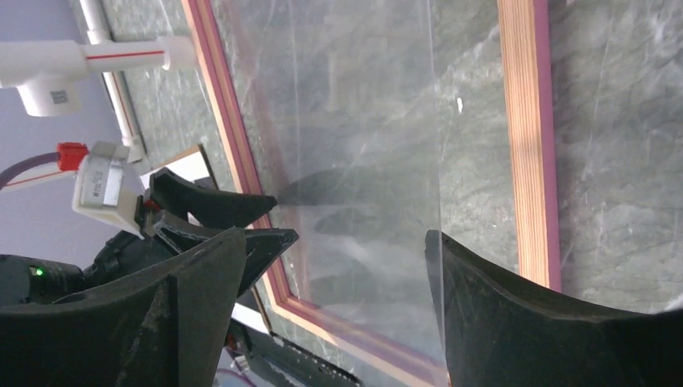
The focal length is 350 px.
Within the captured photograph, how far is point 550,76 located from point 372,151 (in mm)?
132

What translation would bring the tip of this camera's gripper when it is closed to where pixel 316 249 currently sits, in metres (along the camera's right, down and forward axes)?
(-0.028, 0.043, 0.225)

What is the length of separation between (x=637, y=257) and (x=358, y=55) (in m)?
0.203

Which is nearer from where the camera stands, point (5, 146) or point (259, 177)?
point (259, 177)

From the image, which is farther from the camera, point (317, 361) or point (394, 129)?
point (317, 361)

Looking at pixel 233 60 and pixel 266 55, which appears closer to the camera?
pixel 266 55

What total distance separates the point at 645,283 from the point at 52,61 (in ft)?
1.453

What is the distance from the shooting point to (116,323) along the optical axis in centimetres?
6.6

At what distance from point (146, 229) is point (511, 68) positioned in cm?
27.7

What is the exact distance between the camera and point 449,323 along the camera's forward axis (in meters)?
0.112

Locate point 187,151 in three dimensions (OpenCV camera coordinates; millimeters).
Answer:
(-247, -61, 536)

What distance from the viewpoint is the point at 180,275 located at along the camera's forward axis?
92 millimetres

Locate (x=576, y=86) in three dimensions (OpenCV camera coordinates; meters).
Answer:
(0.109, -0.050, 0.165)

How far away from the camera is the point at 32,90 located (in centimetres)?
28.9

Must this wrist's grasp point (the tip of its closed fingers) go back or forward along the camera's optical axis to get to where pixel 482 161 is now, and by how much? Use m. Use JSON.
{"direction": "forward", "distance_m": 0.061}

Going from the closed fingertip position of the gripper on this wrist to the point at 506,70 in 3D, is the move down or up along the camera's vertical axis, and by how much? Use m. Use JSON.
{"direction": "up", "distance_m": 0.077}

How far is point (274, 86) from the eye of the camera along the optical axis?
1.087 ft

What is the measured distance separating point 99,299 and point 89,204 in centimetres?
22.0

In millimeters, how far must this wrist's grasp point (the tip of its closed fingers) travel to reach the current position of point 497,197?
116

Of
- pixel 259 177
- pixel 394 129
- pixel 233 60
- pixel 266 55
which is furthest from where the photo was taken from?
pixel 259 177

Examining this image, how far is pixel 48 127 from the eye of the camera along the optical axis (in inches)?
29.08

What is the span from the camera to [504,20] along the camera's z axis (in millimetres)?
160

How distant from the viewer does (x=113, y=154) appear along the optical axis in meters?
0.263

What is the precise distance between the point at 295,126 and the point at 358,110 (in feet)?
0.279

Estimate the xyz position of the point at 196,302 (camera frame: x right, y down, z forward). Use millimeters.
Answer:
(-44, 32, 100)

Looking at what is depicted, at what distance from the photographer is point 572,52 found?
0.162 metres

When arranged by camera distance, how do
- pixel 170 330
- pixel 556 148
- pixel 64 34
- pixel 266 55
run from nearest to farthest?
pixel 170 330
pixel 556 148
pixel 266 55
pixel 64 34
